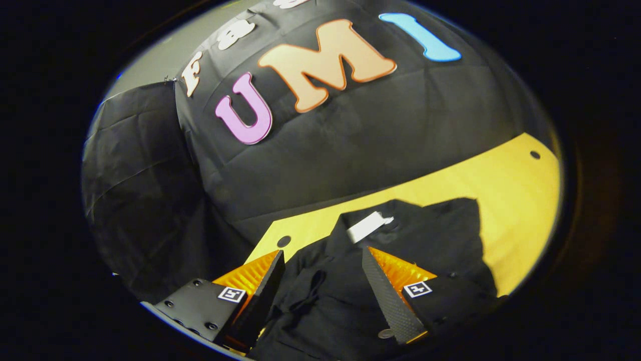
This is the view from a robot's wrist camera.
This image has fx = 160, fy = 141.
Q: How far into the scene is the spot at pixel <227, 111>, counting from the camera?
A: ~52.8 centimetres
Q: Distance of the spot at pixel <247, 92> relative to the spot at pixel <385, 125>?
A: ~49.6 centimetres
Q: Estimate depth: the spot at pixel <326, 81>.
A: ~37.2 centimetres
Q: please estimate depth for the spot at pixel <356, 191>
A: ~58.3 centimetres
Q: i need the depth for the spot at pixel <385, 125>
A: ~41.1 centimetres
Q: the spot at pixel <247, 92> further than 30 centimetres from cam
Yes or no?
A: yes
